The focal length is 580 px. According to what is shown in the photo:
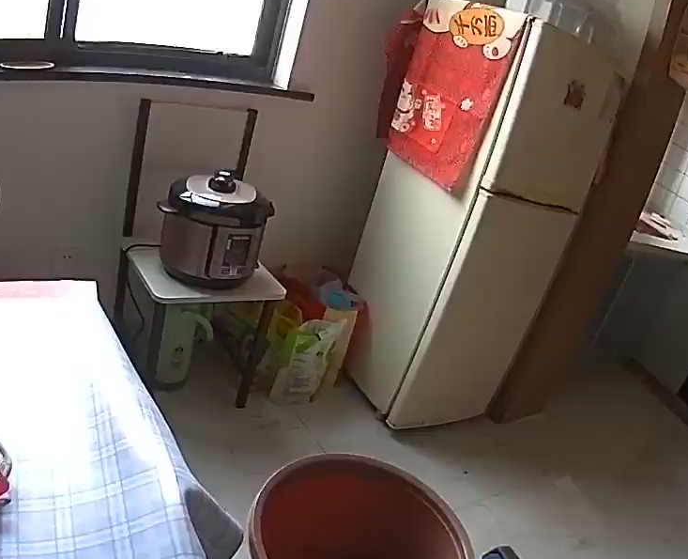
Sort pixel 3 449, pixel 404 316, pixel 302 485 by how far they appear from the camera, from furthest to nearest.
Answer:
pixel 404 316, pixel 302 485, pixel 3 449

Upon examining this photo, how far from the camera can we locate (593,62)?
1483 millimetres

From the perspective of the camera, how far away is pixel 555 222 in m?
1.740

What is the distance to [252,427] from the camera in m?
1.699

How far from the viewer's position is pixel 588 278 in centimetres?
197.0

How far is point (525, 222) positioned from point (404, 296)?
0.451 metres

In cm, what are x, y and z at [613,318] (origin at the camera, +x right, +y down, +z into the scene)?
(149.6, 15.3, 294.8)

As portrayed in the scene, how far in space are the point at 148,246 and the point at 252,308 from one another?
371mm

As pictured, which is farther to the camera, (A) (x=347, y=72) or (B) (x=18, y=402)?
(A) (x=347, y=72)

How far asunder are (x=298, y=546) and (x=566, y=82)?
138.2cm

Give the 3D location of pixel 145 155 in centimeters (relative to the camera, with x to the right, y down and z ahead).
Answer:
(-56.3, -37.8, 159.9)

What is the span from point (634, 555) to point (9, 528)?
1.995 metres

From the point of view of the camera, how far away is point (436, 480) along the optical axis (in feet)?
5.727

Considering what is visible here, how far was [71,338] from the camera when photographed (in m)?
0.672

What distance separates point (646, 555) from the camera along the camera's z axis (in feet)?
5.614

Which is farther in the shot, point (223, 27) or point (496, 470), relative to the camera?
point (496, 470)

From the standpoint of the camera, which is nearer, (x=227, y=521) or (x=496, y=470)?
(x=227, y=521)

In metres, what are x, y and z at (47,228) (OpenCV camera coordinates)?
(-0.850, -0.175, 1.530)

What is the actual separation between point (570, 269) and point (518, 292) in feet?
0.795

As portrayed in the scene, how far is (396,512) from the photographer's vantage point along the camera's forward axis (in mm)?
672

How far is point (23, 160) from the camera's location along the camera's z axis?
1.392 metres

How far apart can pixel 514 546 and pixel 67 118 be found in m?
1.792

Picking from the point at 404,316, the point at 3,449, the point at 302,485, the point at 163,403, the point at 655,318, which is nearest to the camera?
the point at 3,449
